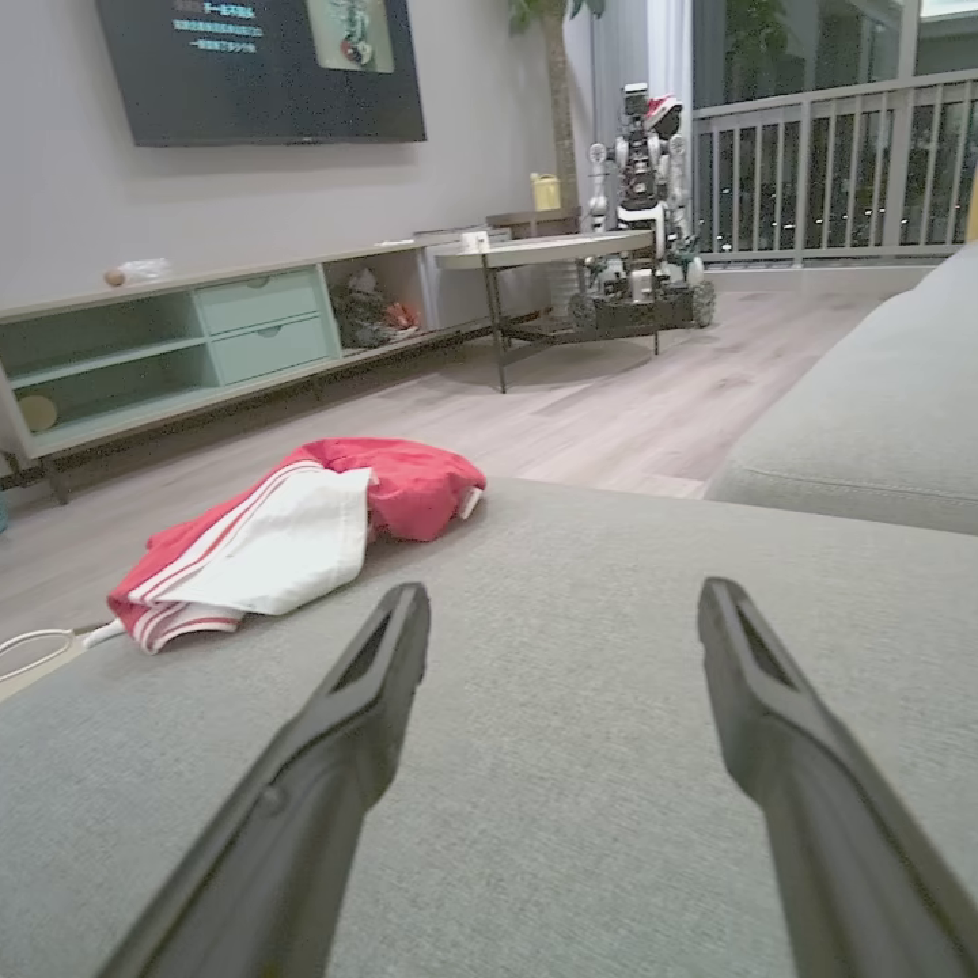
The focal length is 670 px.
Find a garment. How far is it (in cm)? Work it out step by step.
Location: (246, 561)
Edges: (117, 619), (447, 451)
Span in the image = √((447 − 117)² + (619 − 451)²) = 370 px
Actual span ≈ 24.4 cm
Distance from the camera = focal length × actual span ÷ span in the image = 670 × 24.4 ÷ 370 = 44.2 cm
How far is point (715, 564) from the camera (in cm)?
41.3
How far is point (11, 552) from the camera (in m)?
1.597
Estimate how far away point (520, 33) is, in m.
3.306
